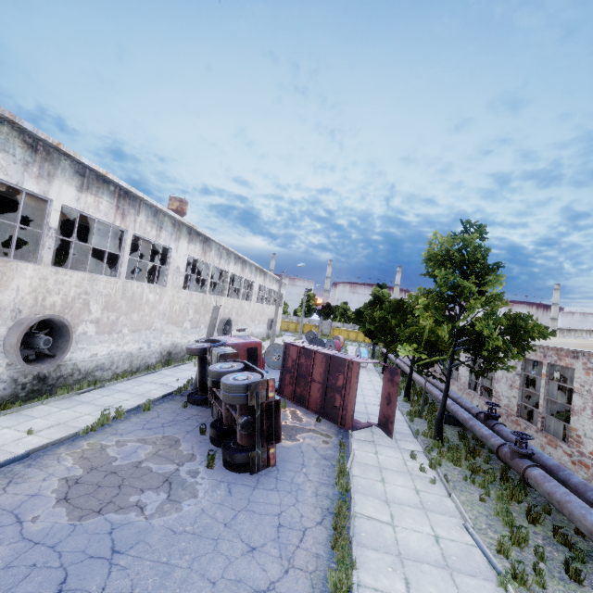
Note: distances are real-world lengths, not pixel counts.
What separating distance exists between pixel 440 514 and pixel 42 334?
1569cm

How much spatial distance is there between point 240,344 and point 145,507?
27.1 feet

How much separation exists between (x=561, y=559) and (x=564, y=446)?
6712mm

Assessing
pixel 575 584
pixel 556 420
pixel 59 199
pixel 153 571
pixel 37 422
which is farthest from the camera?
pixel 556 420

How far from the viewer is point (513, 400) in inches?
625

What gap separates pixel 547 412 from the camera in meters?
13.5

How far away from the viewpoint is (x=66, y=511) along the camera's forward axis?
6426 millimetres

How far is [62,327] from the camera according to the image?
12.4 m

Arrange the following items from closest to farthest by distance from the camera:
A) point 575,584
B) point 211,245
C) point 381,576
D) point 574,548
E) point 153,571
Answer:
point 153,571, point 381,576, point 575,584, point 574,548, point 211,245

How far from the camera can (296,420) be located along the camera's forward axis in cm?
1377

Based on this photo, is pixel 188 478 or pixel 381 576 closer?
pixel 381 576

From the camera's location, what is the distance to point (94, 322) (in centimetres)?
1436

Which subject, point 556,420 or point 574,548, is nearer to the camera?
point 574,548

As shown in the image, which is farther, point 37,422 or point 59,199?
point 59,199

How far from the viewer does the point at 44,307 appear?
11898 mm

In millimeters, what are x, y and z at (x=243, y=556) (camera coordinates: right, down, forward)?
(-1064, 5191, 5922)

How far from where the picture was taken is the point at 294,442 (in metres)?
11.4

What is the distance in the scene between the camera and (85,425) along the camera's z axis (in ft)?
34.1

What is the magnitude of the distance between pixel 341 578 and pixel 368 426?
8.78 metres

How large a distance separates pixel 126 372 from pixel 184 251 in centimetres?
900

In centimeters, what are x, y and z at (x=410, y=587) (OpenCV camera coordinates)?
(221, 564, 574)

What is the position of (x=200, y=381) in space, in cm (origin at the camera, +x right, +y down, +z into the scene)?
(-463, 409, 1430)

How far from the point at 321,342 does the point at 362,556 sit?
31.5 metres
